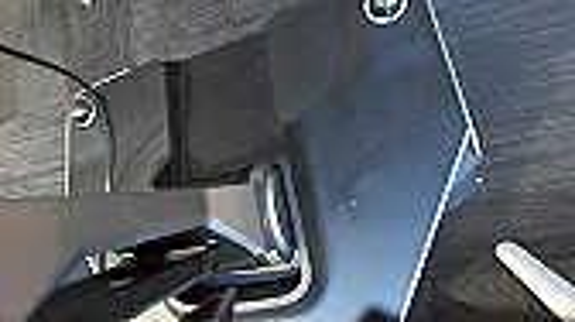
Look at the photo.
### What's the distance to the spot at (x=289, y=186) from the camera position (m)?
0.372 meters or so.

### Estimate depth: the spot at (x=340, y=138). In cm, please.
Close to 40.1 centimeters.

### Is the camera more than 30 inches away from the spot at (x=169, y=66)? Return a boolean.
False

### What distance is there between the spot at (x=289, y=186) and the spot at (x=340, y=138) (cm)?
I get 9.8 centimeters.

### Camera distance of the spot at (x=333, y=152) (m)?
Around 0.401 meters.

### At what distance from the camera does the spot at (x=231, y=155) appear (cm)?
47.4 centimeters.

